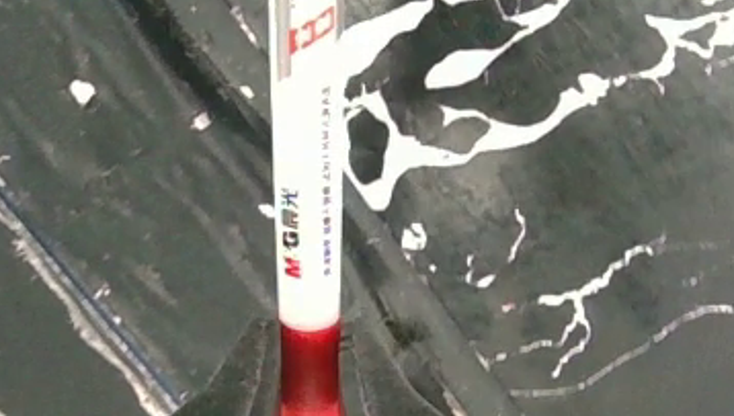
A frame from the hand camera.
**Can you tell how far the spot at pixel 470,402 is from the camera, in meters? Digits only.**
0.230

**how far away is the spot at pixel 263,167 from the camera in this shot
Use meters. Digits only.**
0.210

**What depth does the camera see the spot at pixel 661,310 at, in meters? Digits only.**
0.206

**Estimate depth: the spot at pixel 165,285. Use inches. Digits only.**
9.1

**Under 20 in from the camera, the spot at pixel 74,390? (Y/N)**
Y

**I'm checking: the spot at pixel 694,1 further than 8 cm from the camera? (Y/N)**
Y

